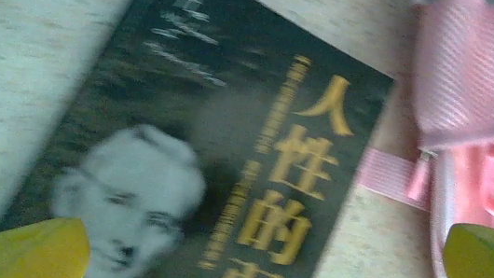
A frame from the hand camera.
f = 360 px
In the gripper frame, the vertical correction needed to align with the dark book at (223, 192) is 0.05 metres down.
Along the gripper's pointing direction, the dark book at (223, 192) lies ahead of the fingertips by 0.07 metres.
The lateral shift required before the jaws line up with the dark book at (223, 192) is 0.02 metres left.
